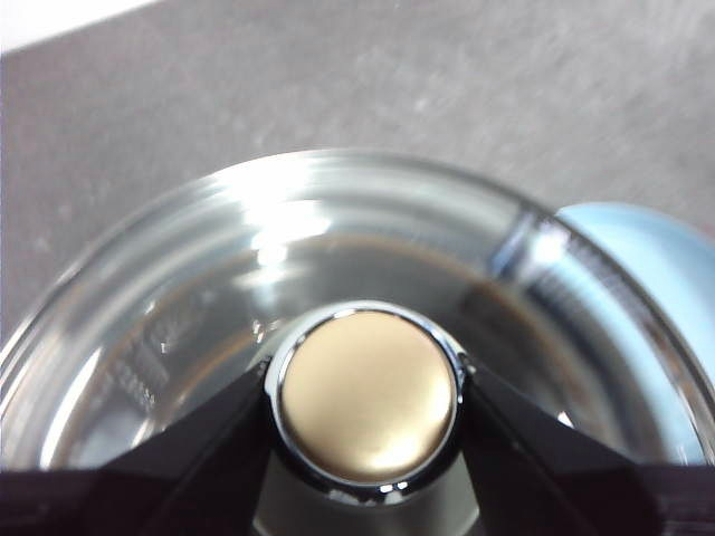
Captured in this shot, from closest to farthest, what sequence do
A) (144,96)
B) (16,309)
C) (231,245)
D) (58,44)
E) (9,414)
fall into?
1. (9,414)
2. (231,245)
3. (16,309)
4. (144,96)
5. (58,44)

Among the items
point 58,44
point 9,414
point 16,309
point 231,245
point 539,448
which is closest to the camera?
point 539,448

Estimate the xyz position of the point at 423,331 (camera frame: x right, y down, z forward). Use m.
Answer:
(0.013, 0.013, 0.109)

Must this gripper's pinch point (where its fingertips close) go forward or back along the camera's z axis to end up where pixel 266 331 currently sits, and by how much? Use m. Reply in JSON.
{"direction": "forward", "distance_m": 0.061}

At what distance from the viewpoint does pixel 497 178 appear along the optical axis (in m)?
0.435

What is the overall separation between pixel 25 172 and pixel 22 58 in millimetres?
153

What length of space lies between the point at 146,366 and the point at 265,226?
0.066 m

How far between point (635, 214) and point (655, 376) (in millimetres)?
274

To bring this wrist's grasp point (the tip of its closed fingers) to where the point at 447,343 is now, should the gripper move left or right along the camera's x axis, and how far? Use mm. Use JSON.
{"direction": "right", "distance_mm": 18}

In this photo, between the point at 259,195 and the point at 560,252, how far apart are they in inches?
4.55

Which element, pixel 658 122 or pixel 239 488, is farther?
pixel 658 122

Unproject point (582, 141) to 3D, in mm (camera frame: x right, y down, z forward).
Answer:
(198, -116, 465)

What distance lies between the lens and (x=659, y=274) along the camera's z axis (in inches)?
15.10

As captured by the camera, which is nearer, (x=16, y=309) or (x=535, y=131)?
(x=16, y=309)

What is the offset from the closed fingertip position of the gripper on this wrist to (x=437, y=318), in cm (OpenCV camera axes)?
(2.7, -0.8, 6.0)

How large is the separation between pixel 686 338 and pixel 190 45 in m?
0.502

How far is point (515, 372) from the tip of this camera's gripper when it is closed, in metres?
0.072

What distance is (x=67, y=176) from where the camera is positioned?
40.6 cm

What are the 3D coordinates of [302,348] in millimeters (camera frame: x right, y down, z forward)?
(-13, 17, 106)

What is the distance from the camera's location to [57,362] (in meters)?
0.167

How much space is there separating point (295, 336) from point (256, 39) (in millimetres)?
485

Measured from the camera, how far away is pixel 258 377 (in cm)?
11.4

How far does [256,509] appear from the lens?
11.7 cm

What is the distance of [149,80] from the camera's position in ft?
1.545

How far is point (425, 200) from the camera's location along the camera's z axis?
200 millimetres

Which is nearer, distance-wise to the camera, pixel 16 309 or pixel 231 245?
pixel 231 245

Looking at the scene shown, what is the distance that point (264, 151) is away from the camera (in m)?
0.434
